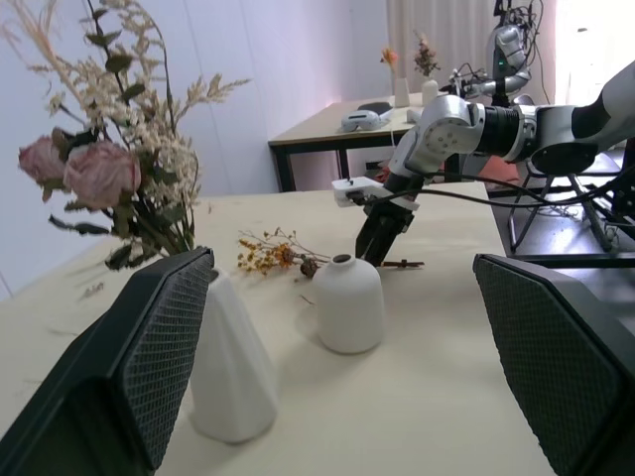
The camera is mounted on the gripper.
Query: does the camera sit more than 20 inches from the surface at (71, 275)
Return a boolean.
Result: true
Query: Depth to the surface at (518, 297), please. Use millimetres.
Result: The camera is 81 millimetres from the surface at (518, 297).
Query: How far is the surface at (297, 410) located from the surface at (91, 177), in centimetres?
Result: About 25.9 centimetres, straight-line.
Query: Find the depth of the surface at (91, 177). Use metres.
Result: 0.235 metres.
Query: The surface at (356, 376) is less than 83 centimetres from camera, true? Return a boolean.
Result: true
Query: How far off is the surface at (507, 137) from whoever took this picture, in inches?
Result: I'd say 17.5 inches.
